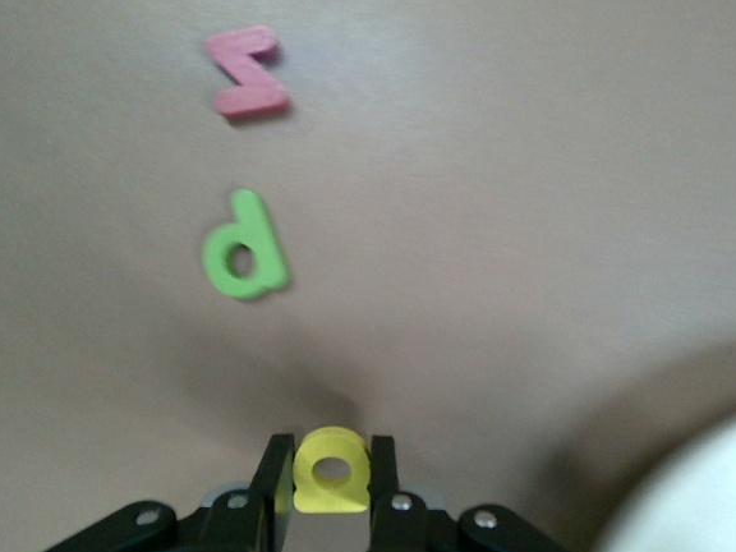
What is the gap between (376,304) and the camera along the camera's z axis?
6.54 inches

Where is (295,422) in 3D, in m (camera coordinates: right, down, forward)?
(-0.025, 0.051, 0.172)

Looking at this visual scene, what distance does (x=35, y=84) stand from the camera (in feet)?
0.54

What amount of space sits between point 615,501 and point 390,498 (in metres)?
0.10

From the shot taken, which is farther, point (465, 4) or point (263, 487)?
point (465, 4)

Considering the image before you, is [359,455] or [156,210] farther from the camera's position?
[156,210]

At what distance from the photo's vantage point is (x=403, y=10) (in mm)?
157

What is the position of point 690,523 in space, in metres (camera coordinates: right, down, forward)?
(0.105, 0.081, 0.158)

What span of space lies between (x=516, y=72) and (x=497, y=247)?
5.5 centimetres

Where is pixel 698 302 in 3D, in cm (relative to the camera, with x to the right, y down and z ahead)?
(10.8, 0.9, 16.1)

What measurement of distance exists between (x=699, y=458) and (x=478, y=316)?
0.07m

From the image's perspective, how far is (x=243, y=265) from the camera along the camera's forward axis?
166 millimetres

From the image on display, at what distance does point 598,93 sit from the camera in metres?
0.16

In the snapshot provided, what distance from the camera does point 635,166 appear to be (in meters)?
0.16

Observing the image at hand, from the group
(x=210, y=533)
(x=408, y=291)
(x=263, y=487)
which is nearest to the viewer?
(x=210, y=533)

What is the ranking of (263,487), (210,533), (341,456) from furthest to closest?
1. (341,456)
2. (263,487)
3. (210,533)

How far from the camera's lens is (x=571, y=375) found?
165 mm

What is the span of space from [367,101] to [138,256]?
93mm

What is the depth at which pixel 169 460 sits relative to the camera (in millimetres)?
175

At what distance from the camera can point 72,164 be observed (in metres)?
0.17

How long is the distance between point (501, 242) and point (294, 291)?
71mm

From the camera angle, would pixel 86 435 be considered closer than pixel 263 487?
No

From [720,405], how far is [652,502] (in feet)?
0.15
